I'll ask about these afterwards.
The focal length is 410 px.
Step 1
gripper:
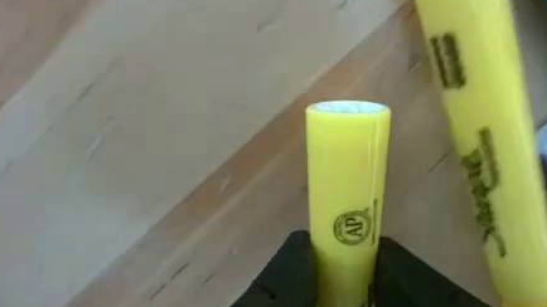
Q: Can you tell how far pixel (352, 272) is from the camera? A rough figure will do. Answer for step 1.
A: 9 centimetres.
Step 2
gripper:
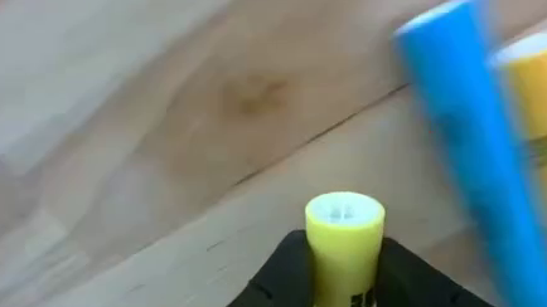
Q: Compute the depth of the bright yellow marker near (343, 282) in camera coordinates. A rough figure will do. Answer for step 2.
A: 9 centimetres.
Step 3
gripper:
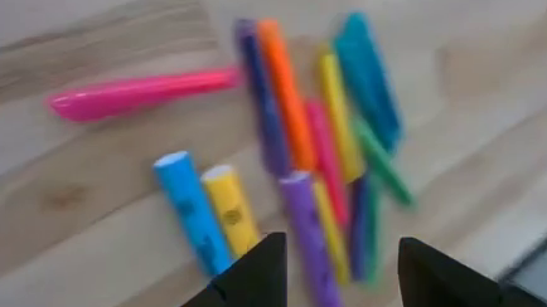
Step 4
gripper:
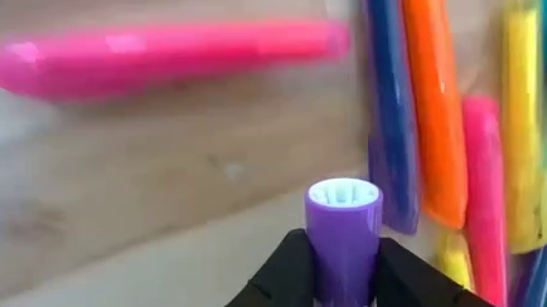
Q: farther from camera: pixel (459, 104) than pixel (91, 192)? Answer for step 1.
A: No.
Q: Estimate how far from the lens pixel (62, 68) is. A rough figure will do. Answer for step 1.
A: 10 centimetres.
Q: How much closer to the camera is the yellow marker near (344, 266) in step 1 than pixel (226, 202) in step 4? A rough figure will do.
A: 3 centimetres.
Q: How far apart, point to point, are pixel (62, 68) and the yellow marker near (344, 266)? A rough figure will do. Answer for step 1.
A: 8 centimetres.
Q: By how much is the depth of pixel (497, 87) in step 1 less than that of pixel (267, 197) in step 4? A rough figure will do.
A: 4 centimetres.
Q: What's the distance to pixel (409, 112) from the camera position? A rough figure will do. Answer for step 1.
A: 10 centimetres.
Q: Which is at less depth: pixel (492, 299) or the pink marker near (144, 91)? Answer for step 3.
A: Pixel (492, 299).
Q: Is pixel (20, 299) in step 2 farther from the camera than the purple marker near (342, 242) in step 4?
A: Yes.
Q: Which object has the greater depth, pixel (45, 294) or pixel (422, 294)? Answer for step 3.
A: Pixel (45, 294).
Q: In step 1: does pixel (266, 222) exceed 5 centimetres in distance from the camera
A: Yes.
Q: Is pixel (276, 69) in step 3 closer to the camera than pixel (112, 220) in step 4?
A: No.
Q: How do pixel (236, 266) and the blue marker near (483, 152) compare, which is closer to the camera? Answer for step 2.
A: The blue marker near (483, 152).
